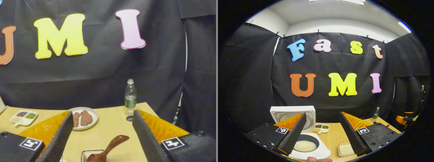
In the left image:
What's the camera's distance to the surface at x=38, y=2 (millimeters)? 596 millimeters.
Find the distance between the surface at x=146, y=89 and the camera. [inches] 34.1 inches.
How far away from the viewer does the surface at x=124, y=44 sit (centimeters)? 76.5 centimeters.
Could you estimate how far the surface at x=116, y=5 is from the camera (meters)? 0.703 meters.
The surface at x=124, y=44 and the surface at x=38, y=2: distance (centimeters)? 71.3 centimeters.
